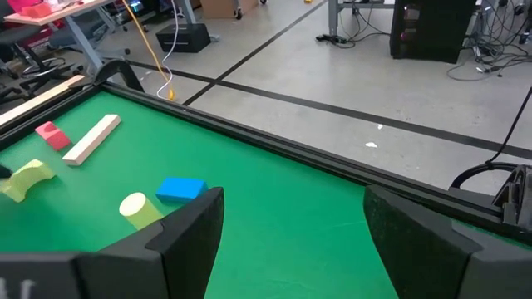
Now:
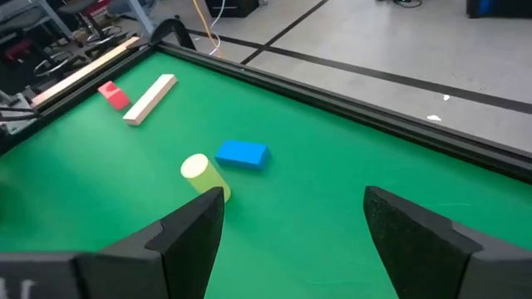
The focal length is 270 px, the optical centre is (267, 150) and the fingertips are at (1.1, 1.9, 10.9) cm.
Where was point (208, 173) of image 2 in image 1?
[145, 210]
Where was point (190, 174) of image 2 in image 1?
[128, 212]
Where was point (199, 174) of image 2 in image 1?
[136, 212]
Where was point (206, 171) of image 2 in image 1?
[143, 209]
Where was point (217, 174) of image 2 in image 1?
[155, 211]
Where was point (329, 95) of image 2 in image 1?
[268, 137]
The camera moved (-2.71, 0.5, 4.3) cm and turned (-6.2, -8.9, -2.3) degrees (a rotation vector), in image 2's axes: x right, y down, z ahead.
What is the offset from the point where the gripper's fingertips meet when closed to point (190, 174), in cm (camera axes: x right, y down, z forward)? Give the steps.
Same point in image 1: (128, 212)
Lens distortion: small, but the shift is too small to rely on once the turn is undone
Estimated depth ≈ 25.4 cm
Right of the camera = (x - centre x) × depth / focal length = (190 - 267) × 25.4 / 270 = -7.2 cm
Down from the camera = (y - centre y) × depth / focal length = (174 - 150) × 25.4 / 270 = 2.3 cm
From the fingertips = (right, down, depth) - fingertips = (-7.2, 2.3, 25.4) - (1.1, 1.9, 10.9) = (-8.3, 0.4, 14.5) cm
Between the fingers? no
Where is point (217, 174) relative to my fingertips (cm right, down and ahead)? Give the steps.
Same point in image 1: (155, 211)
Lens distortion: small
Without the rotation = (155, 211) rotated by (6.2, 8.9, 2.3) degrees = (201, 175)
Disparity in x = 201 - 217 = -16 px
Pixels from centre = 201 - 267 = -66 px
Depth = (focal length × move right - pixels from centre × move ahead) / disparity = (270 × (-2.71) - (-66) × 4.3) / (-16) = (-731.7 - (-283.8)) / (-16) = -447.9 / (-16) = 28.0 cm
Right of the camera = (x - centre x) × depth / focal length = (217 - 267) × 28.0 / 270 = -5.2 cm
Down from the camera = (y - centre y) × depth / focal length = (174 - 150) × 28.0 / 270 = 2.5 cm
From the fingertips = (right, down, depth) - fingertips = (-5.2, 2.5, 28.0) - (1.1, 1.9, 10.9) = (-6.3, 0.6, 17.1) cm
Between the fingers? no
